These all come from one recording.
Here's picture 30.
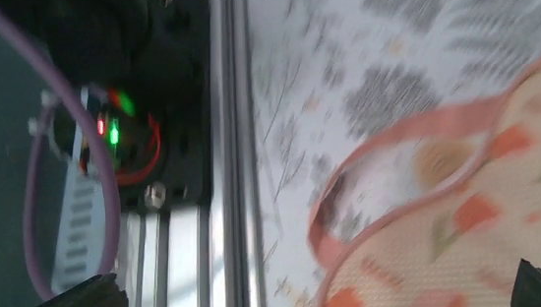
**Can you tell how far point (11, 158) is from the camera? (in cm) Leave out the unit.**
36.5

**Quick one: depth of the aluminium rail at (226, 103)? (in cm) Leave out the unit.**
31.8

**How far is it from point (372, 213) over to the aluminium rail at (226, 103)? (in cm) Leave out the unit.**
13.6

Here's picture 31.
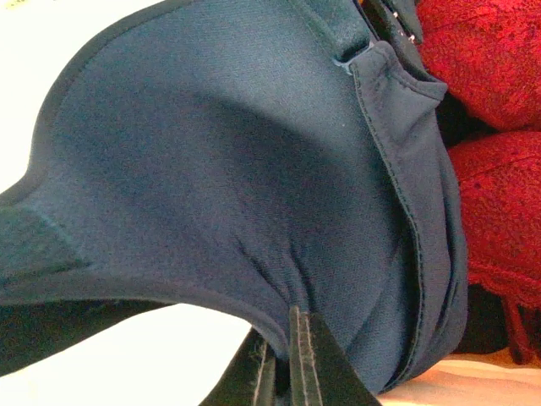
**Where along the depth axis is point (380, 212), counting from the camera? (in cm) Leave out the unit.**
13.7

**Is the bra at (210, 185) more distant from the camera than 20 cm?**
nope

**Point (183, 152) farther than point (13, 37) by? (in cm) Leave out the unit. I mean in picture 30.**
9.0

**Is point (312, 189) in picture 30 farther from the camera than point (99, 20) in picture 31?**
nope

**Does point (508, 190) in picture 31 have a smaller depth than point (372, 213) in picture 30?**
yep

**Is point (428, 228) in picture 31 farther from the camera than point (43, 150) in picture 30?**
nope

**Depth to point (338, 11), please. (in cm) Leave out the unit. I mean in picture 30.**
31.8

